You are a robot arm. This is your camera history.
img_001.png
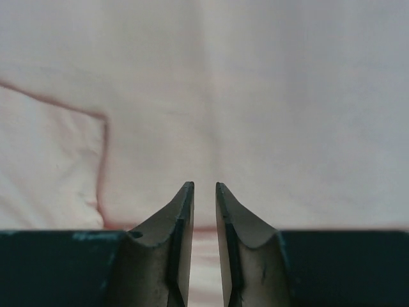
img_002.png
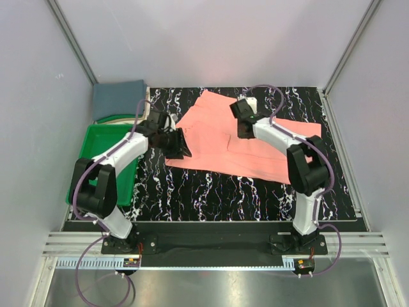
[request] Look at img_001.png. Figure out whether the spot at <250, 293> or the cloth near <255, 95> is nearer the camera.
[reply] spot at <250, 293>
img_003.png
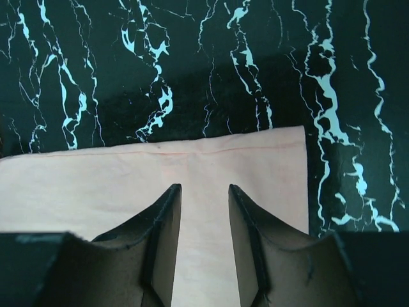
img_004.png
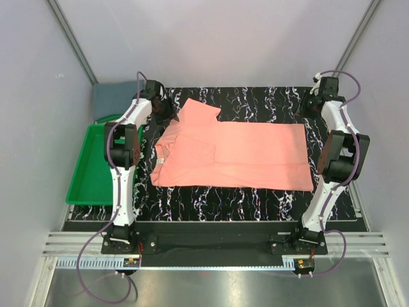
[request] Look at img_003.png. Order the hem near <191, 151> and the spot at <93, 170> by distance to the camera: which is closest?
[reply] hem near <191, 151>
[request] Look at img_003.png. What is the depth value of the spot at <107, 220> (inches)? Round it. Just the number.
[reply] 12
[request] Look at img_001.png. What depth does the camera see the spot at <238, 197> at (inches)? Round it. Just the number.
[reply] 9
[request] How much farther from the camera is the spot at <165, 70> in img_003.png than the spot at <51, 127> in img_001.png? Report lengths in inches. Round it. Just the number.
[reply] 2
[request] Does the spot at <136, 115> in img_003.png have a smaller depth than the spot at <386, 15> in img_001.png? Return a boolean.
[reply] false
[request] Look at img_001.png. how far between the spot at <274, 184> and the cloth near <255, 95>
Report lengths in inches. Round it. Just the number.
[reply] 3
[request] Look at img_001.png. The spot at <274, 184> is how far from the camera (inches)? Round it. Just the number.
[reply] 9
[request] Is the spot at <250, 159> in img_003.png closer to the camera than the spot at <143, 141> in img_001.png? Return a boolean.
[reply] false
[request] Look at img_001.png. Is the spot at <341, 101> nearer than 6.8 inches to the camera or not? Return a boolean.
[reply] false
